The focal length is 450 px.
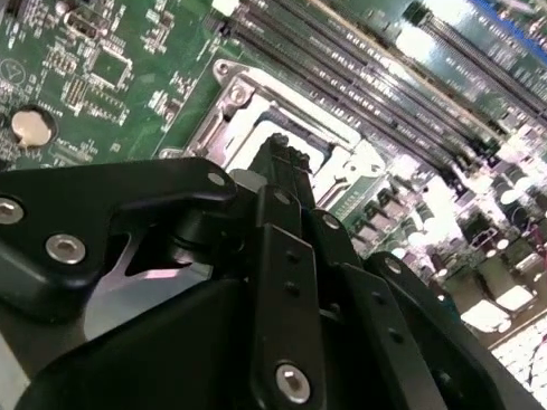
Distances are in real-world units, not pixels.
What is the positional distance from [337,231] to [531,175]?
0.554ft

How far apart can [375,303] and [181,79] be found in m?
0.156

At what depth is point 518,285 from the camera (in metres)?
0.248

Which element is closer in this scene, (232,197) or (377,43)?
(232,197)

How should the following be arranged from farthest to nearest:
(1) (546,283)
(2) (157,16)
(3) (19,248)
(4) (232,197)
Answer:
(1) (546,283)
(2) (157,16)
(4) (232,197)
(3) (19,248)

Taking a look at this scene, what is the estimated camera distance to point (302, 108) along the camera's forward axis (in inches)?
8.48

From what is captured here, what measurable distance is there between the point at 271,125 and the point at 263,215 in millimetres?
115

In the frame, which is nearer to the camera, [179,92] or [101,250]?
[101,250]

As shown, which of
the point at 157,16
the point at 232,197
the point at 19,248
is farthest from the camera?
the point at 157,16

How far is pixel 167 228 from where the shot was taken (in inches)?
4.12

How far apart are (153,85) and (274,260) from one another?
0.498 ft

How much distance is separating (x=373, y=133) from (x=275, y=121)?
0.050 m

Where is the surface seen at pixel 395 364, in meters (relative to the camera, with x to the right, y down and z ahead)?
(0.020, 0.027, 0.076)

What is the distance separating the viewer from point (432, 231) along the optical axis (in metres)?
0.261

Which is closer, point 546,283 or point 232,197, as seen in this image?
point 232,197

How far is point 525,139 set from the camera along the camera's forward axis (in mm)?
228

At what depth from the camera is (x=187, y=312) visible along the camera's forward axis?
76 mm

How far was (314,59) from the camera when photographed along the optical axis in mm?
201

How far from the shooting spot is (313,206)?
0.432 ft

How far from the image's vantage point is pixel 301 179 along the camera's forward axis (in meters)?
0.144

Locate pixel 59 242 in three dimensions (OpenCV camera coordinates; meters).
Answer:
(-0.035, 0.006, 0.071)

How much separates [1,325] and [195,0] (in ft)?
0.540

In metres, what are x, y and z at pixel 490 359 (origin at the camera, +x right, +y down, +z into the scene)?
(0.046, 0.033, 0.098)
